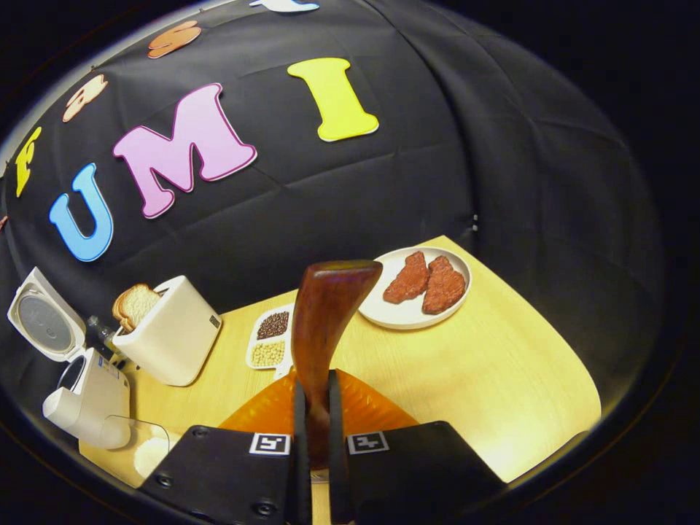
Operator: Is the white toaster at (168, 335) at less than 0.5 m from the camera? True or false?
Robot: True
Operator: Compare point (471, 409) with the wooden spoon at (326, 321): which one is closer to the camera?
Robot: The wooden spoon at (326, 321)
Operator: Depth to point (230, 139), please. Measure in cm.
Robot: Roughly 41.6 cm
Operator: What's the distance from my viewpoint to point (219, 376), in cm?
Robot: Roughly 31.2 cm
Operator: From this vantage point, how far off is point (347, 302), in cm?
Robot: Roughly 8.7 cm
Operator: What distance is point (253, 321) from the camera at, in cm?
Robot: Roughly 43.2 cm
